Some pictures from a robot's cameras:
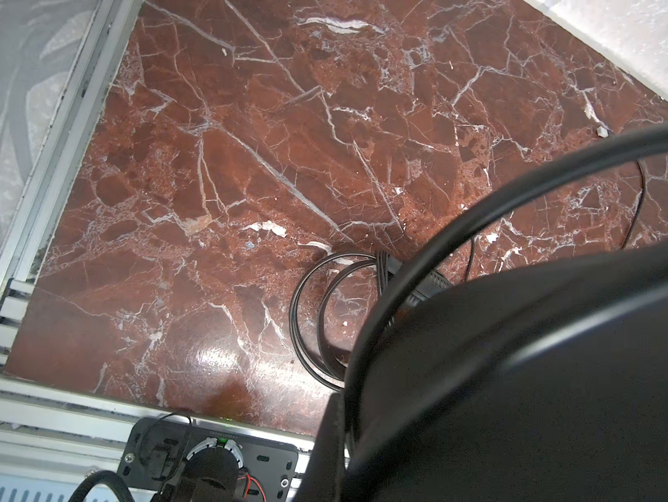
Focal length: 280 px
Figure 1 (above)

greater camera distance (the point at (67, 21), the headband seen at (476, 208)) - The point at (67, 21)
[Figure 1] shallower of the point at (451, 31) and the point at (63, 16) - The point at (63, 16)
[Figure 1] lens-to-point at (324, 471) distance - 0.061 meters
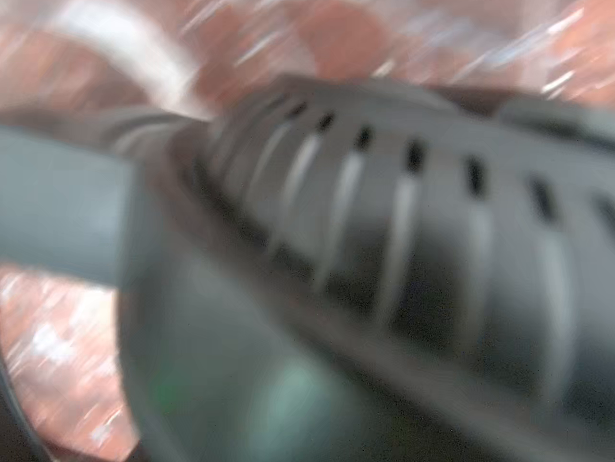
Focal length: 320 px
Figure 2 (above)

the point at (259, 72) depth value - 0.091 meters
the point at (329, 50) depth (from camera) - 0.095 meters
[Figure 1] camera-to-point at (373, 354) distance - 0.084 meters
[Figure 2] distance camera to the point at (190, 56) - 0.084 meters
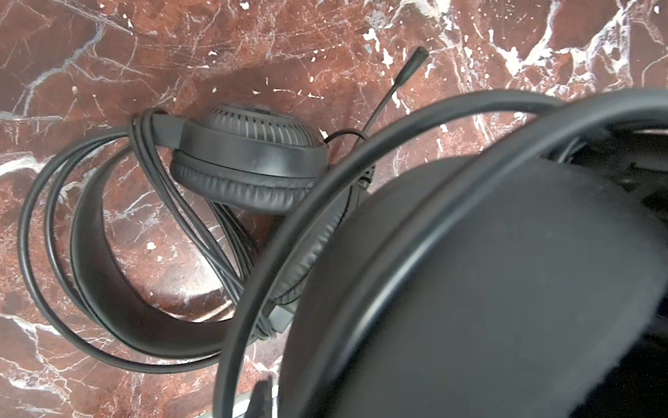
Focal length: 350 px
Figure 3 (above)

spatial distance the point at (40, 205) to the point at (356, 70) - 0.267 meters
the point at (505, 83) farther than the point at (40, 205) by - 0.135 meters
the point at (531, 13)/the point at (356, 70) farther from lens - The point at (531, 13)
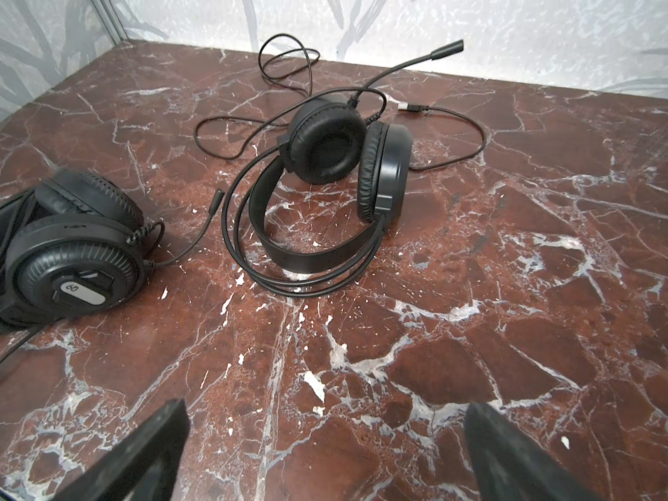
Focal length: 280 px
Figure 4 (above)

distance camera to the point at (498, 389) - 0.250 meters
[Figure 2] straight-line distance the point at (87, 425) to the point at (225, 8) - 0.154 meters
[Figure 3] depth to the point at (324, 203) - 0.089 meters
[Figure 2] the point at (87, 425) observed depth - 0.121 meters
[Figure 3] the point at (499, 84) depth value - 0.362 meters
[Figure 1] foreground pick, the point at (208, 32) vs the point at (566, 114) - The point at (208, 32)
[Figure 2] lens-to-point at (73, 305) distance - 0.100 meters
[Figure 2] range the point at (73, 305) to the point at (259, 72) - 0.095 meters
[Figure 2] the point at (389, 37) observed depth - 0.099 meters
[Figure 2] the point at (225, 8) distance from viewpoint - 0.083 meters
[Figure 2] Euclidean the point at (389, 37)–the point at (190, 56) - 0.056 meters
